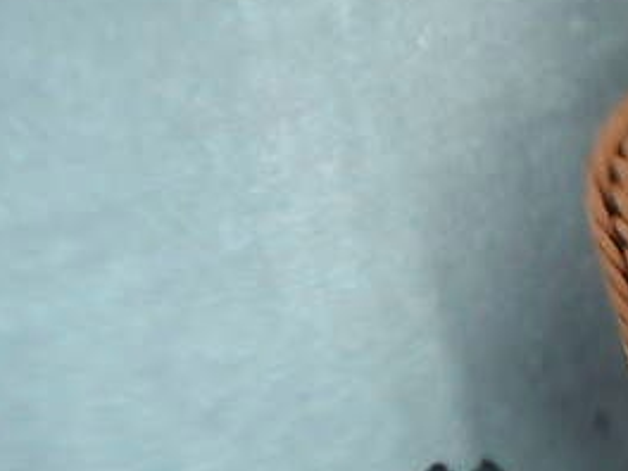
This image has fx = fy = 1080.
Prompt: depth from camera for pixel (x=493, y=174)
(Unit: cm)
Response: 36.2 cm

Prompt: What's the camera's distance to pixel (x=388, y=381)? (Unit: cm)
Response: 35.1 cm

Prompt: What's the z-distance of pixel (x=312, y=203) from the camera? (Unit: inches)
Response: 15.3 in

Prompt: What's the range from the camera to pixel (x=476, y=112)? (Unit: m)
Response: 0.373 m

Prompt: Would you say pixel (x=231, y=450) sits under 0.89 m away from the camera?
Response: yes

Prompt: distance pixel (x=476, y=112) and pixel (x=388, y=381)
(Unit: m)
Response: 0.099 m

